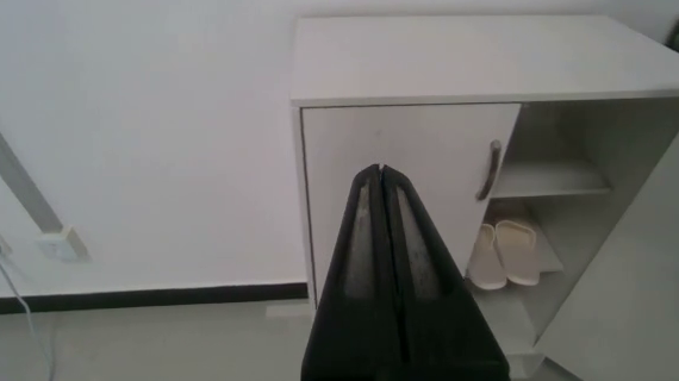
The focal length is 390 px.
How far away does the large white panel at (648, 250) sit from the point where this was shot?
61.7 cm.
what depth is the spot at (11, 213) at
89.6 cm.
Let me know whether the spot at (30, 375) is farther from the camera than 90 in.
No.
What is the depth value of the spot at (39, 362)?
103.6 cm.
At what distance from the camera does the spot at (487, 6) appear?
66.5 cm.
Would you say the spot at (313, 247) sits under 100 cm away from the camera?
Yes.
